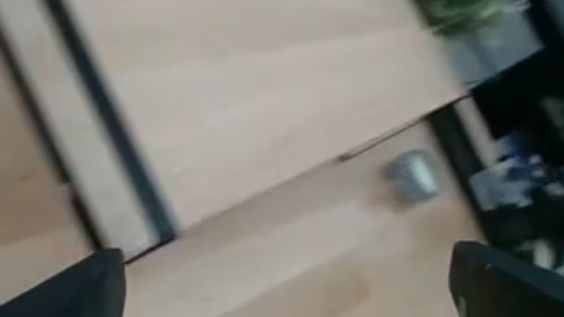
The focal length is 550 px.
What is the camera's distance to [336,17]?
0.411 meters

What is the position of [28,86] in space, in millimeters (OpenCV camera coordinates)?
(-102, -29, 213)

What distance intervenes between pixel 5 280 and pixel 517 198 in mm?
671

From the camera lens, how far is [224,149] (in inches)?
10.83

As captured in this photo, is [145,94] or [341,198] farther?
[341,198]

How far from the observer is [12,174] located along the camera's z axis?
0.343 meters

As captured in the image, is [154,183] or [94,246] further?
[154,183]

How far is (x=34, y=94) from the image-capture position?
0.698 ft

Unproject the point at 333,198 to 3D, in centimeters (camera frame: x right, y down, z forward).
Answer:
(5.0, 4.1, 56.8)

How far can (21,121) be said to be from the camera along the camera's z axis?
0.363 metres

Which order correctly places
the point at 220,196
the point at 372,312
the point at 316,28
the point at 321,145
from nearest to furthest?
the point at 220,196
the point at 321,145
the point at 316,28
the point at 372,312

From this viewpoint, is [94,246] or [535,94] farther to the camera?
[535,94]

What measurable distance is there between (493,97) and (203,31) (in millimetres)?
895

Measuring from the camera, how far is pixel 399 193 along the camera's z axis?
0.657 m

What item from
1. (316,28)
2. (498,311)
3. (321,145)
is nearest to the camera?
(498,311)

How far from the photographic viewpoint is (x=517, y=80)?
3.441 feet

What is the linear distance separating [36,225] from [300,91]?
0.617 feet

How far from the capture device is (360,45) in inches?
16.51

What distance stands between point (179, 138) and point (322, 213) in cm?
31.0

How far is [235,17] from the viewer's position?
0.325 m

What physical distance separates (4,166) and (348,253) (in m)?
0.333

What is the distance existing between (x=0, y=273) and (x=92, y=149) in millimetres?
148

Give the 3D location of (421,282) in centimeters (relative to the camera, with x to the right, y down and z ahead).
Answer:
(15.1, 13.6, 61.8)
